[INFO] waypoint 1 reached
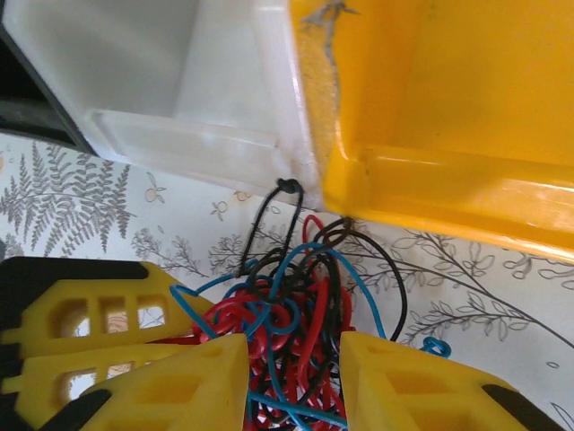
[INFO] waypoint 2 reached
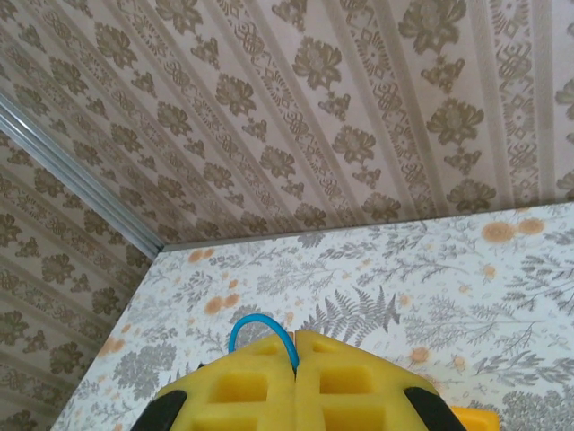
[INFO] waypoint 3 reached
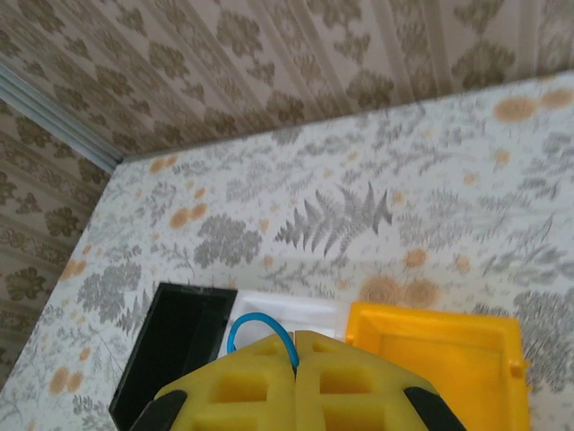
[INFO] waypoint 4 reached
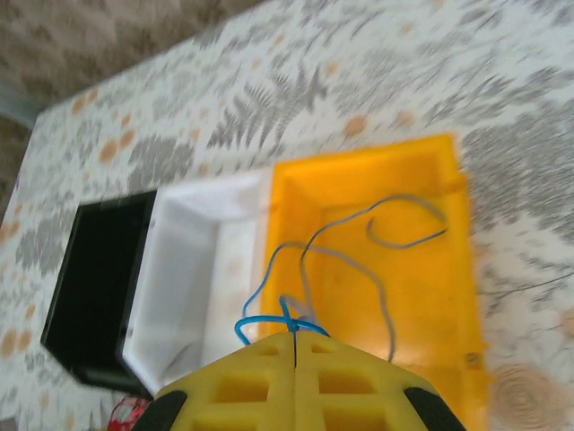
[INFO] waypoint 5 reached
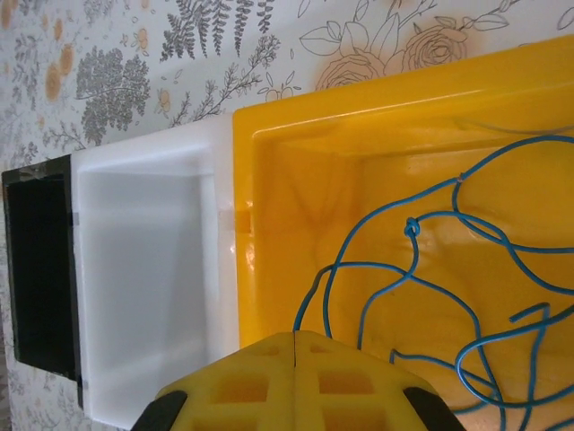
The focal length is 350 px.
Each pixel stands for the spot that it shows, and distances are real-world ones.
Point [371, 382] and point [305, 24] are 7 inches apart.
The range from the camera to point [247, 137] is 4 inches.
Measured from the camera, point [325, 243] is 5 inches away.
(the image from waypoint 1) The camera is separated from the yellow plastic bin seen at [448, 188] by 4 inches.
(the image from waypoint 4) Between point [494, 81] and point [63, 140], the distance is 26 inches.
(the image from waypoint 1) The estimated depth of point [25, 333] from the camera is 3 inches.
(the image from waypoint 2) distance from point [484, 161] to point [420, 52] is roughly 7 inches
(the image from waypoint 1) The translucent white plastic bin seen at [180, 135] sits 5 inches from the camera.
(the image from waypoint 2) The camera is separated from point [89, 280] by 32 inches.
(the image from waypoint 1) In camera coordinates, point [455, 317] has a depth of 5 inches.
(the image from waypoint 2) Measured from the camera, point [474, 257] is 19 inches away.
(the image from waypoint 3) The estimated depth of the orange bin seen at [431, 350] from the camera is 12 inches.
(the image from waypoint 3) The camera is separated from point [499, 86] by 17 inches.
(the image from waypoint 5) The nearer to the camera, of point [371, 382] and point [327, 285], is point [371, 382].
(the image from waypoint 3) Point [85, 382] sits 20 inches from the camera.
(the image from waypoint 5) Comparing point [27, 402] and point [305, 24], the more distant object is point [27, 402].
